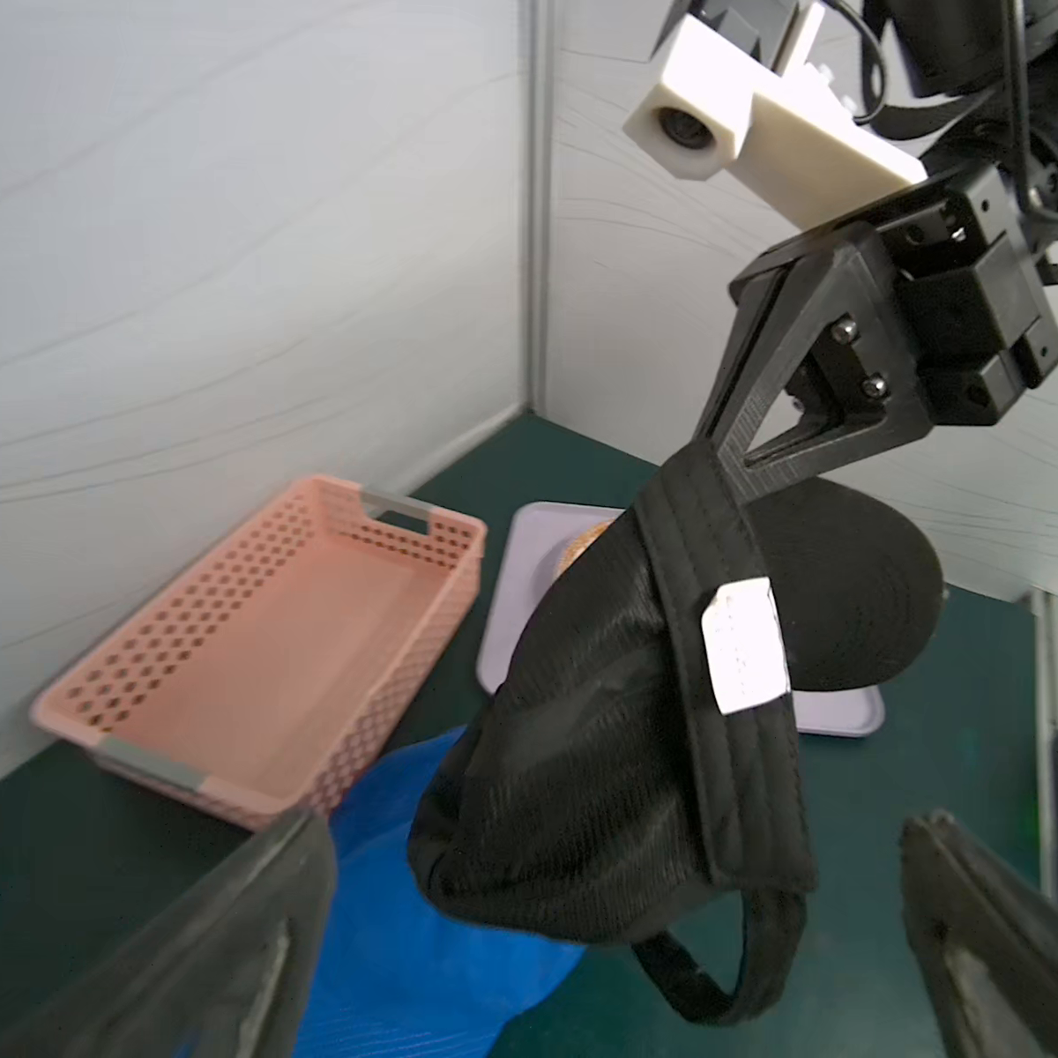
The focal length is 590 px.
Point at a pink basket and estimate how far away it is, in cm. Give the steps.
Position in the image: (237, 699)
Endpoints: (164, 793), (360, 488)
Size in pixels = √((360 - 164)² + (793 - 488)²) = 363 px
Real size ≈ 30.0 cm
Distance = focal length × real size / size in pixels = 590 × 30.0 / 363 = 48.8 cm
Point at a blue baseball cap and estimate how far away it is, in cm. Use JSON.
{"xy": [420, 989], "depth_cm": 34.3}
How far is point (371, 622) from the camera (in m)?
0.576
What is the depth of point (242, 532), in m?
0.543
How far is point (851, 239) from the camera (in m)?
0.177
